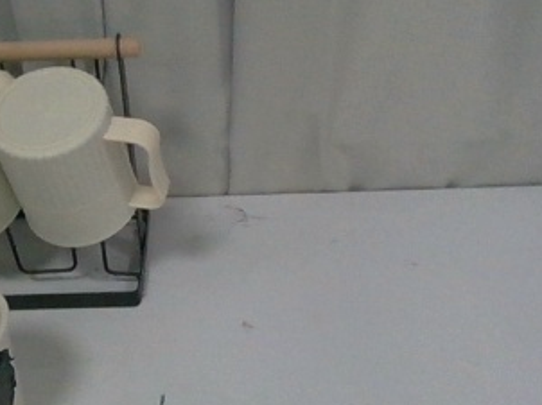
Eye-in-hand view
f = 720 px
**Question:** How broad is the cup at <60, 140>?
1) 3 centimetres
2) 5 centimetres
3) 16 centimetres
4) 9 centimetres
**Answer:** 4)

